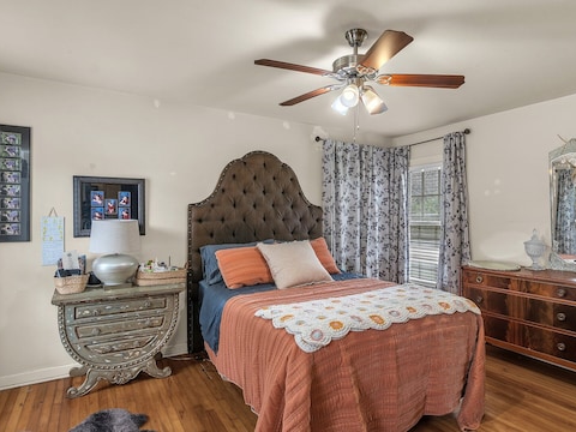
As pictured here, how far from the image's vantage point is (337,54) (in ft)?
7.72

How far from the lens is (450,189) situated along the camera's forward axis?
3965 mm

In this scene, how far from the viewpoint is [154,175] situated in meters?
3.46

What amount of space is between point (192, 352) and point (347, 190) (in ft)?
7.98

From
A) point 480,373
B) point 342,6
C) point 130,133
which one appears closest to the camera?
point 342,6

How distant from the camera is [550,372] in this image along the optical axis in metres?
2.99

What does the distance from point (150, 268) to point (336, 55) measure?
2.22 m

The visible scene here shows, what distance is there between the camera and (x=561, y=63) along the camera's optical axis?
2406 millimetres

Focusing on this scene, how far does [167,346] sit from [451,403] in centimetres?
250

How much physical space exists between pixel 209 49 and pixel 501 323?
3189 millimetres

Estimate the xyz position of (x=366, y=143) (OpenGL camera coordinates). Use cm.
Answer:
(102, 94, -468)

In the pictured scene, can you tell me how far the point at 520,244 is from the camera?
3.42 meters

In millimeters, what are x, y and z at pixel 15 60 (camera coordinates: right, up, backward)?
(-1885, 1079, -2688)

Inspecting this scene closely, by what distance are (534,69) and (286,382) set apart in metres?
2.66

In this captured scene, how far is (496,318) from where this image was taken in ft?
10.3

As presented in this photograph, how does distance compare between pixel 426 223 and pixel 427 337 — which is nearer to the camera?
pixel 427 337

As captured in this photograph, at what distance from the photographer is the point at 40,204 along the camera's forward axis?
307 cm

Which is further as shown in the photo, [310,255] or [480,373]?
[310,255]

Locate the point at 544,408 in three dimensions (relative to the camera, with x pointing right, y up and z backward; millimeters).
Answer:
(1773, -1331, -2429)

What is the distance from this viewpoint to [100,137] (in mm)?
3260

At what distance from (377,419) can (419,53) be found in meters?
2.19

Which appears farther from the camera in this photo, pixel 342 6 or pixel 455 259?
pixel 455 259

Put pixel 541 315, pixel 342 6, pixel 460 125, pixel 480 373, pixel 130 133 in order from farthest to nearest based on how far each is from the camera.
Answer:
pixel 460 125 → pixel 130 133 → pixel 541 315 → pixel 480 373 → pixel 342 6
